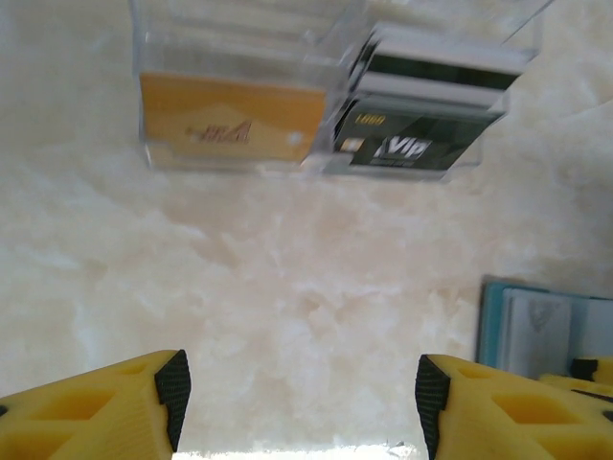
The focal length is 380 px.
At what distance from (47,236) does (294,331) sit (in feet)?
0.473

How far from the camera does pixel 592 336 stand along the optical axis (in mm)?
279

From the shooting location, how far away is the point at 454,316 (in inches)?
10.15

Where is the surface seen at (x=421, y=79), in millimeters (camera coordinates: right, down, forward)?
(61, -77, 188)

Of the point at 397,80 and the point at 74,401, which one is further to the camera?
the point at 397,80

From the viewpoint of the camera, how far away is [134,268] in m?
0.205

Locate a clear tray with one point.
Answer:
(326, 57)

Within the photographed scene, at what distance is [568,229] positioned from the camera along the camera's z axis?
291 mm

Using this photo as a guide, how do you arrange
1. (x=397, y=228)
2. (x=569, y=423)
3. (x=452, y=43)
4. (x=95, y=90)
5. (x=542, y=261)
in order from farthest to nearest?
(x=542, y=261)
(x=397, y=228)
(x=95, y=90)
(x=452, y=43)
(x=569, y=423)

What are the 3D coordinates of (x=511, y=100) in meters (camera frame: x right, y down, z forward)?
(0.161, -0.101, 0.283)

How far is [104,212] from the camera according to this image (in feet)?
0.665

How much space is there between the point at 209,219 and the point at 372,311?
0.117 meters

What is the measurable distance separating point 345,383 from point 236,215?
124 mm

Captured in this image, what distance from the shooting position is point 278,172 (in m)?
0.230

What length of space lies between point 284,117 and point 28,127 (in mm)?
135

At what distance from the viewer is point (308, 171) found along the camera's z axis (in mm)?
236

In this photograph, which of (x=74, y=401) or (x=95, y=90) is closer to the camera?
(x=74, y=401)

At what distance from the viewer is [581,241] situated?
11.56 inches
